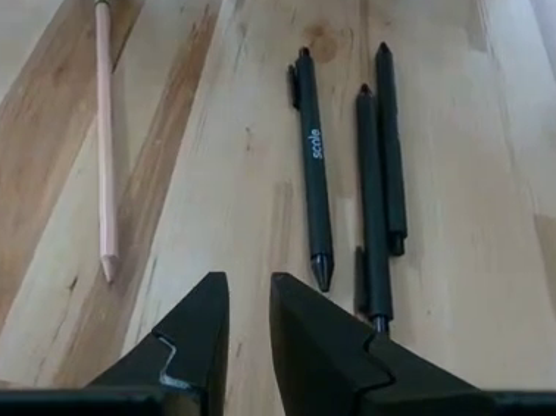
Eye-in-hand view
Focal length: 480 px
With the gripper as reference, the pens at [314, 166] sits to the right.
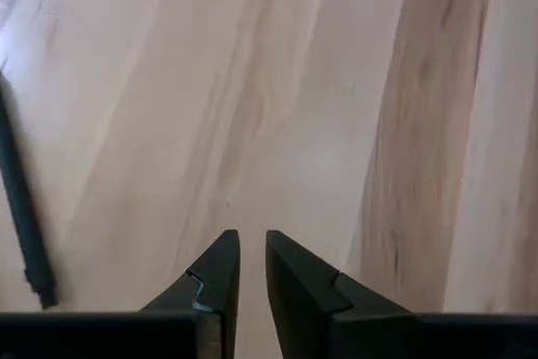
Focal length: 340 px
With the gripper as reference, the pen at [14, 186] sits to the left.
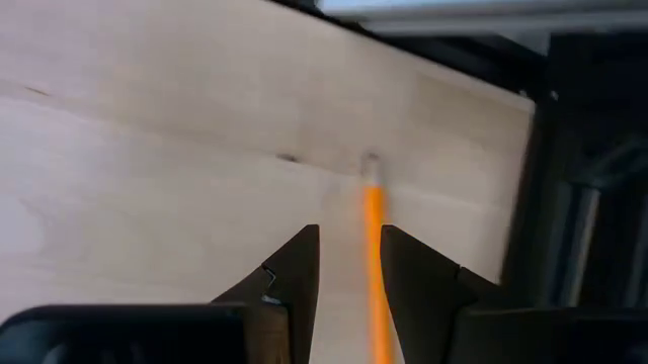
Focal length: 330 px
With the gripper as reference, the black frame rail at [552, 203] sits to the right.
